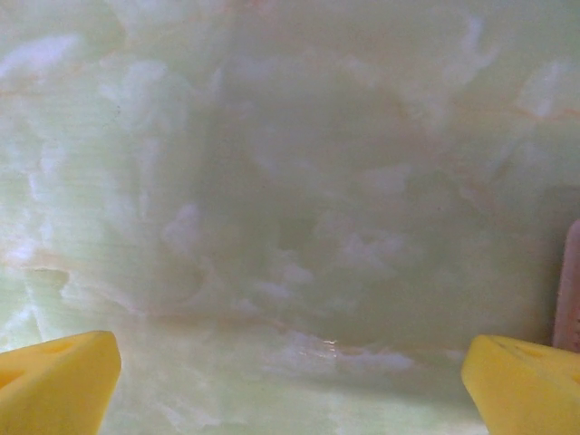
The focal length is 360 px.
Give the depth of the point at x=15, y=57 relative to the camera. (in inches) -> Maybe 3.8 inches.
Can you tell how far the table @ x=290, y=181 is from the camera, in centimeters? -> The depth is 9.1 centimeters.
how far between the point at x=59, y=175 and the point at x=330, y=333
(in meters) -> Approximately 0.089 meters.
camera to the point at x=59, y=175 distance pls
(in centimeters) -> I'd say 10.1 centimeters.
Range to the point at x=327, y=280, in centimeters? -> Roughly 9.4 centimeters.
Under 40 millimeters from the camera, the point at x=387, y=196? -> Nope
